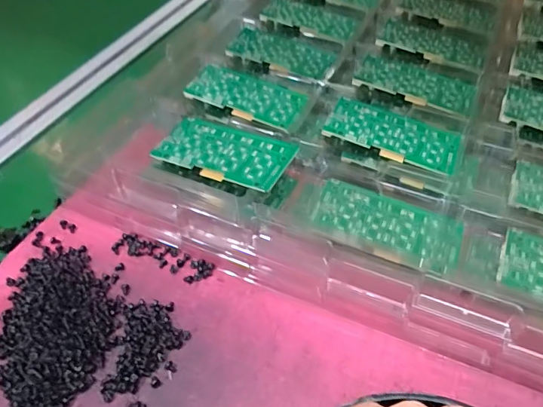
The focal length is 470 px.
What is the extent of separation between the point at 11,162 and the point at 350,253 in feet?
0.957

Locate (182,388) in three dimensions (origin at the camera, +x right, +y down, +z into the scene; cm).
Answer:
(-4.9, 10.2, 25.8)

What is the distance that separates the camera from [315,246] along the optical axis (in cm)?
29.4

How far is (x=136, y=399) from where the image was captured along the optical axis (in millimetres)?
254

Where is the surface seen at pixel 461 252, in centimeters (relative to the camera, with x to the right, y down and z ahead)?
(12.0, 3.1, 29.5)

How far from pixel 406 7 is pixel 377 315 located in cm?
33.0

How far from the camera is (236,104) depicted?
364 millimetres

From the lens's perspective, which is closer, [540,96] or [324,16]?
[540,96]

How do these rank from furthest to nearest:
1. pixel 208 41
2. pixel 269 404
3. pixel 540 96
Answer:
pixel 208 41 → pixel 540 96 → pixel 269 404

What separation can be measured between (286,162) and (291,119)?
64 millimetres

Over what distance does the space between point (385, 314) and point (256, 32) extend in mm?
283

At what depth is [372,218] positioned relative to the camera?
306mm

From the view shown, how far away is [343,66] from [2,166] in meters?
0.298

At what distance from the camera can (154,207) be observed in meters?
0.326

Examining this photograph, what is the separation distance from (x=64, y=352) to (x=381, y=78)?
30.1 cm

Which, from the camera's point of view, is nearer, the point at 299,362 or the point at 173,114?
the point at 299,362

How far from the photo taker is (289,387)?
0.262 metres

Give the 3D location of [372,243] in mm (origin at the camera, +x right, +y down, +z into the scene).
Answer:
(64, 25, 294)

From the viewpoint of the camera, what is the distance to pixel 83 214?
340 mm

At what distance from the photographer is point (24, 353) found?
26.5 cm

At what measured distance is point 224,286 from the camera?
0.300m

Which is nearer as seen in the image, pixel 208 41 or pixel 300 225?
pixel 300 225

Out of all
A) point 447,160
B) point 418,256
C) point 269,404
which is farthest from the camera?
point 447,160
